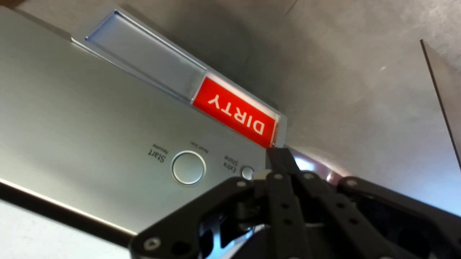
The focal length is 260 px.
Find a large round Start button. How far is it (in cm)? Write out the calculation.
Pixel: (188, 168)
Edge pixels: (181, 184), (194, 152)
Size in pixels = √((194 − 181)² + (184 − 152)²) = 35 px
True size ≈ 2.3 cm
Distance = focal length × true size ÷ size in pixels = 260 × 2.3 ÷ 35 = 17.1 cm
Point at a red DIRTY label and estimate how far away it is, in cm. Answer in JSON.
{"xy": [236, 111], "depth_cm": 22.4}
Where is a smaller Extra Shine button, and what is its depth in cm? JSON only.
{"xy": [247, 172], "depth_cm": 19.4}
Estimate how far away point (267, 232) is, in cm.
9.2
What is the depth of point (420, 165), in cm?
109.8
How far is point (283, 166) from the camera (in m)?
0.140
